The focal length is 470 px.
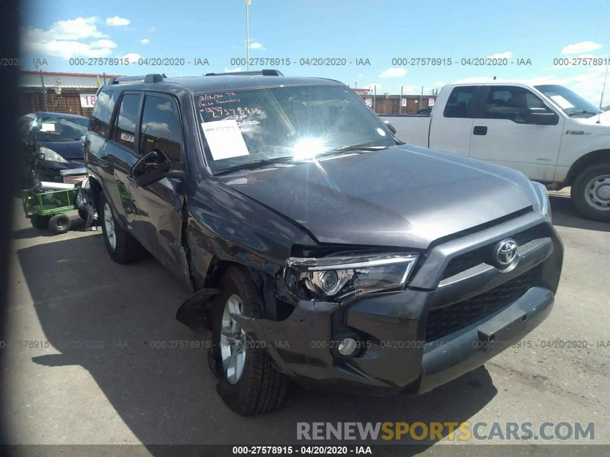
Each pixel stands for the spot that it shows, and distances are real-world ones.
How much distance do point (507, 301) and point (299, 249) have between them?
1.30 metres

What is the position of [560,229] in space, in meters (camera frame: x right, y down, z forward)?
(3.56, 0.02, 6.54)

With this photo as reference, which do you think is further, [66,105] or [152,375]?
[66,105]

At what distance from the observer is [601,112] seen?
24.4 feet

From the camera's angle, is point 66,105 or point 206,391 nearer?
point 206,391

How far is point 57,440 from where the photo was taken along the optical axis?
2.78m

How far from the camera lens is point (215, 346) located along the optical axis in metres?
3.12

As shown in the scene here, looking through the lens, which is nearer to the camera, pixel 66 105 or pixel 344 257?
pixel 344 257

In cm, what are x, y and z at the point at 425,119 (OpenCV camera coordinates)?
(221, -199, 856)

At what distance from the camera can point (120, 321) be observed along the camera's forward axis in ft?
14.0

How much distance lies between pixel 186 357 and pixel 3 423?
3.98 feet

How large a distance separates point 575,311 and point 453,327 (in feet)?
7.46

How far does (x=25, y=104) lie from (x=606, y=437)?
30.1 feet

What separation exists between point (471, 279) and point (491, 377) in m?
1.22

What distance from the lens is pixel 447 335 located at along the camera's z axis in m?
2.39

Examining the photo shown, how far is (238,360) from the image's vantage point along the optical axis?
2.90 metres

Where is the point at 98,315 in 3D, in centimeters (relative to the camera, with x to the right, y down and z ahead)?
(-192, 82, 438)

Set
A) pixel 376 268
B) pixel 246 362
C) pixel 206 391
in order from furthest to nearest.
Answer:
pixel 206 391
pixel 246 362
pixel 376 268

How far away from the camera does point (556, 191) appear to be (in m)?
9.11

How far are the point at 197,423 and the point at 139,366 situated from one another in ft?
2.93

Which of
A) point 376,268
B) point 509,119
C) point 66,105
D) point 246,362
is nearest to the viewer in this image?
point 376,268

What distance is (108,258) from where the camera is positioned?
5.97m

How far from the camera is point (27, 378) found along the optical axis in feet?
11.3
